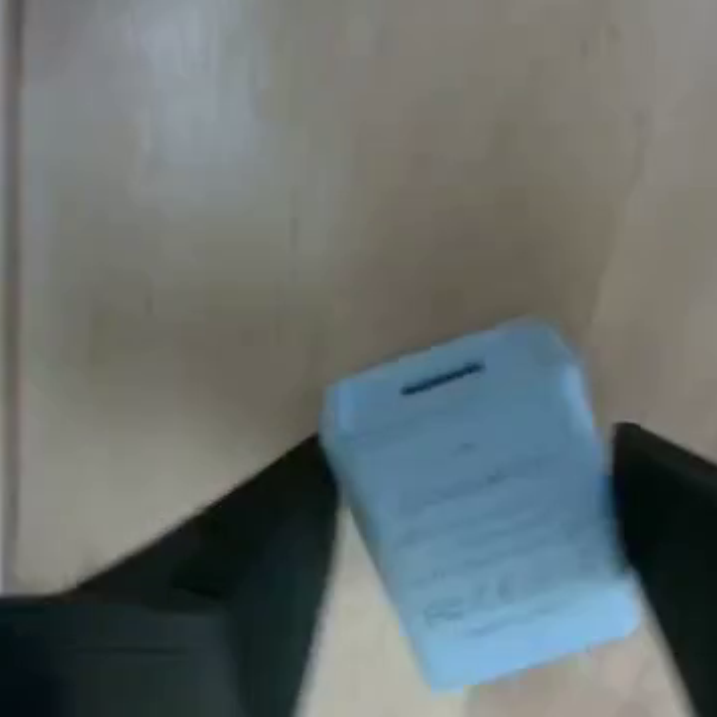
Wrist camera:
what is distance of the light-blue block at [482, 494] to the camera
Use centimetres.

8.8 cm

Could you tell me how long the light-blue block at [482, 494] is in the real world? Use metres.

0.050 m

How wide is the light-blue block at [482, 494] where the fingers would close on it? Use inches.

1.4 in

